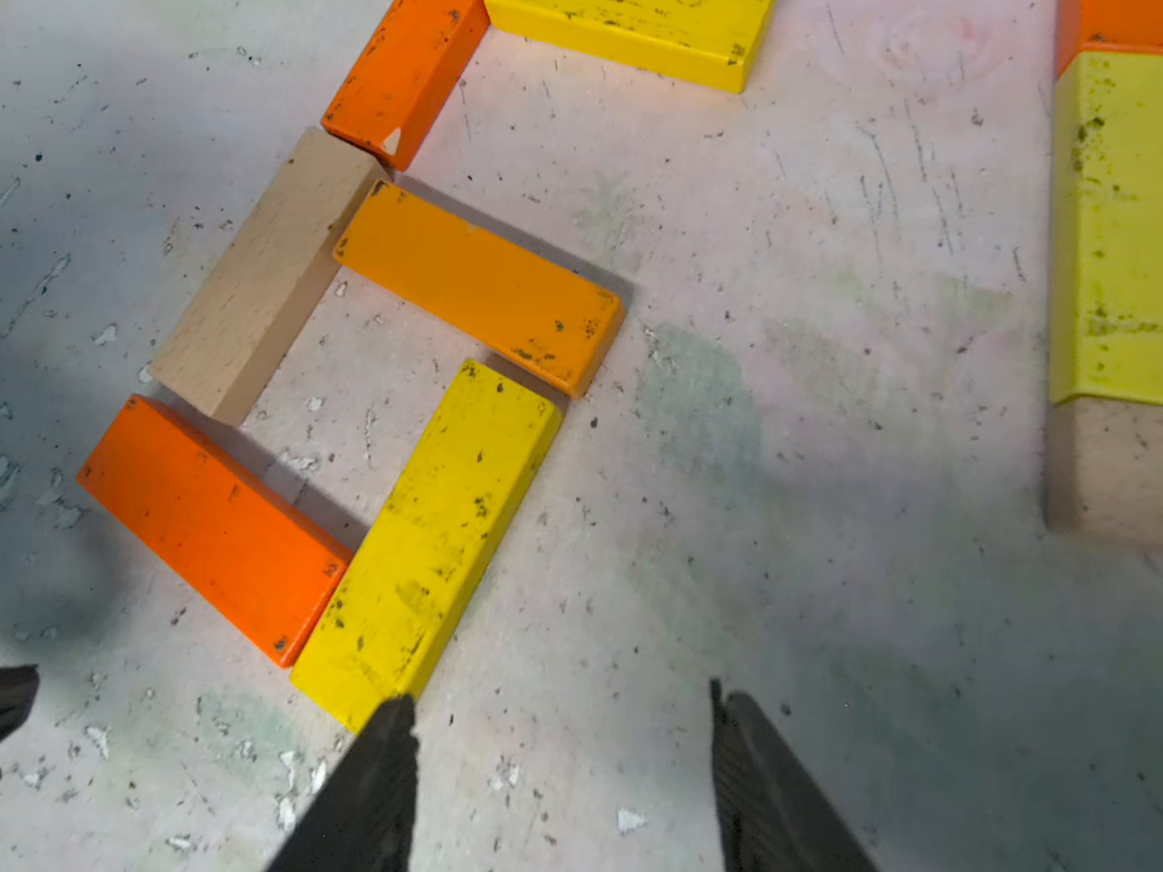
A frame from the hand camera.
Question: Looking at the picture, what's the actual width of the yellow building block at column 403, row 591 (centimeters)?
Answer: 3.2 centimeters

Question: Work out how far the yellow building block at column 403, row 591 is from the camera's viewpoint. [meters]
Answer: 0.172 meters

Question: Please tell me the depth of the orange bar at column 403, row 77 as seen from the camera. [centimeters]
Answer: 22.0 centimeters

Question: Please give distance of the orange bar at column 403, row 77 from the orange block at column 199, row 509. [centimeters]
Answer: 13.9 centimeters

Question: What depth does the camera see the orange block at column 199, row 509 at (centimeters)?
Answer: 19.0 centimeters

